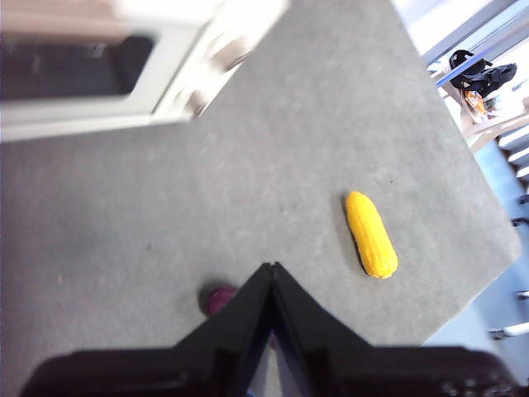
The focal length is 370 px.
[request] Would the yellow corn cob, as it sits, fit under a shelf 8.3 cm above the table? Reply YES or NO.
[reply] YES.
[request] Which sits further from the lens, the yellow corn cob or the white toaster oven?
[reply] The yellow corn cob.
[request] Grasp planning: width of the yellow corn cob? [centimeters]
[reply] 4.5 cm.
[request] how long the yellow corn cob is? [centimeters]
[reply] 13.4 cm.
